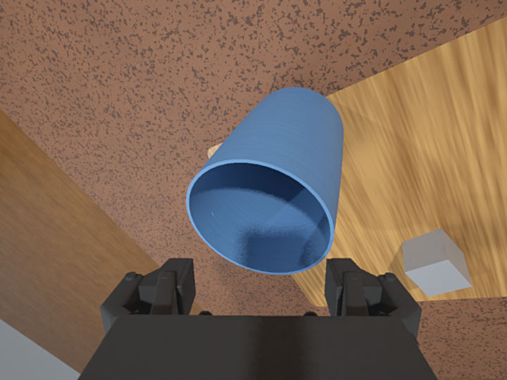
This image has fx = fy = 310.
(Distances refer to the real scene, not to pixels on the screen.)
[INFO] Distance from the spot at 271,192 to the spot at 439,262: 15.8 cm
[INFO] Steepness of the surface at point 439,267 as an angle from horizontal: 0 deg
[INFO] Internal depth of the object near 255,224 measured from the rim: 11.6 cm
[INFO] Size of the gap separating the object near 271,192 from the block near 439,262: 11.6 cm
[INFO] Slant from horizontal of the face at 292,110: 87 deg
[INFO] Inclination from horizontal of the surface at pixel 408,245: 90 deg
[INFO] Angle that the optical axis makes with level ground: 48 deg
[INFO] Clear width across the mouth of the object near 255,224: 8.9 cm
